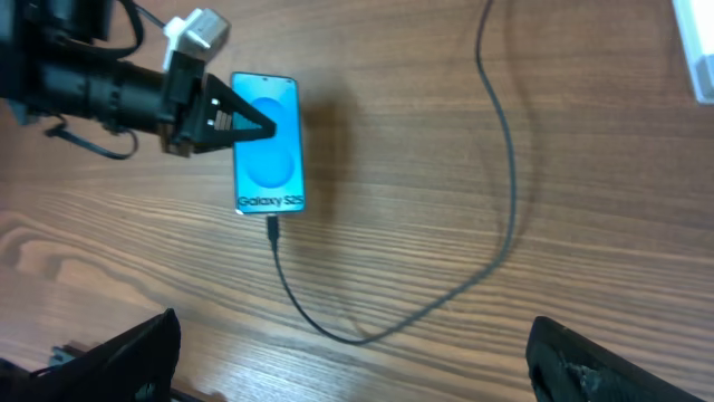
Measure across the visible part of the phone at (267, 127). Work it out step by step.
True size ≈ 14.2 cm
Opposite edges: (266, 75), (271, 212)
Apparent size = √((271 − 266)² + (212 − 75)²) = 137 px
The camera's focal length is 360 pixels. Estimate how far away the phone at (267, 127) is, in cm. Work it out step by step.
Depth = focal length × true size ÷ apparent size = 360 × 14.2 ÷ 137 = 37.3 cm
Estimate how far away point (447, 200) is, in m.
0.349
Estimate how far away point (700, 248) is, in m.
0.268
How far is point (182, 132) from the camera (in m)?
0.310
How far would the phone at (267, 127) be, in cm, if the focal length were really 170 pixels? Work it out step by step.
Depth = focal length × true size ÷ apparent size = 170 × 14.2 ÷ 137 = 17.6 cm
